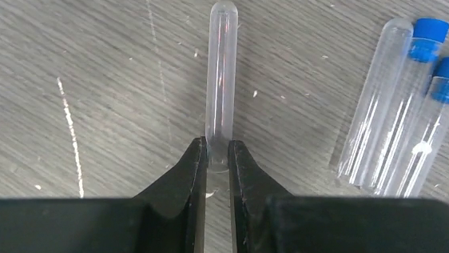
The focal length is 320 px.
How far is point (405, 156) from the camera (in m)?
0.15
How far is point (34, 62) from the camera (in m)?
0.16
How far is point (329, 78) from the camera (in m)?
0.15
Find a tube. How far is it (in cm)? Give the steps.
Pixel: (223, 15)
Opposite edges: (217, 163), (224, 1)
Span in pixels = √((224 - 217)² + (163 - 1)²) = 162 px
Physical span ≈ 7.8 cm
Depth = focal length · physical span / span in pixels = 320 · 7.8 / 162 = 15.4 cm
